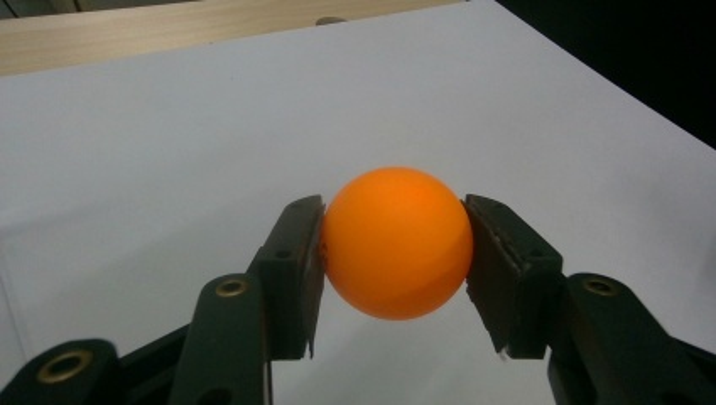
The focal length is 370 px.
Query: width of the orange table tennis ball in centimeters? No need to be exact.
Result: 3 cm
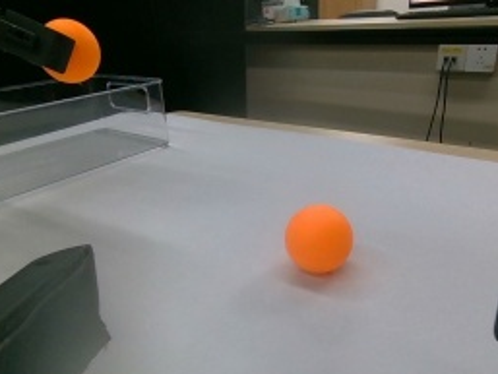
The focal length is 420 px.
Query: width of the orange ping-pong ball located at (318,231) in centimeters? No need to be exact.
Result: 4 cm
